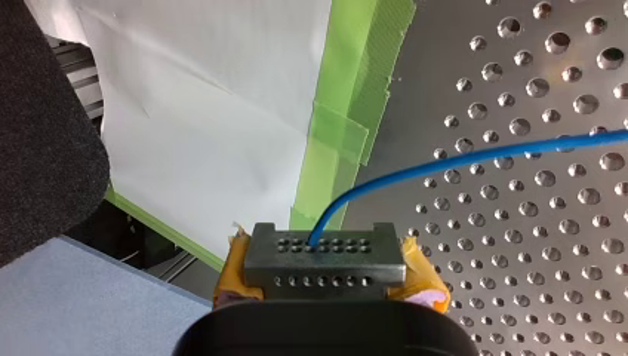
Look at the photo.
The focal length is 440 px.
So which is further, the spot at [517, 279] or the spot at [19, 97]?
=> the spot at [19, 97]
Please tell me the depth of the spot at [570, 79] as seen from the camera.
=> 19 centimetres
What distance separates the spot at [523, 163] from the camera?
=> 22 centimetres
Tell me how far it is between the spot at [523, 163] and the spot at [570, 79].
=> 4 centimetres
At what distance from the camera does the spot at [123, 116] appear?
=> 44 centimetres
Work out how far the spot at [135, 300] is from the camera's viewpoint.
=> 47 centimetres
